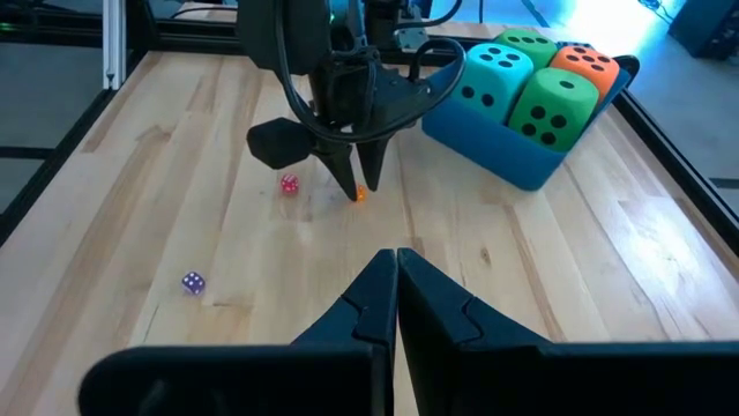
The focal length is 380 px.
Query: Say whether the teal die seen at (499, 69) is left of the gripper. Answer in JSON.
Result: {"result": false}
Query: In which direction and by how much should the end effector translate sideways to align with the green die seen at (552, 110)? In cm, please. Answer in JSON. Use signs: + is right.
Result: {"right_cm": 20.2}
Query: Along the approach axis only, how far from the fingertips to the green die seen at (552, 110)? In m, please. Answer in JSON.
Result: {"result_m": 0.348}
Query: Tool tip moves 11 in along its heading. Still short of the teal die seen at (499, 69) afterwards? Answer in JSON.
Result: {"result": true}
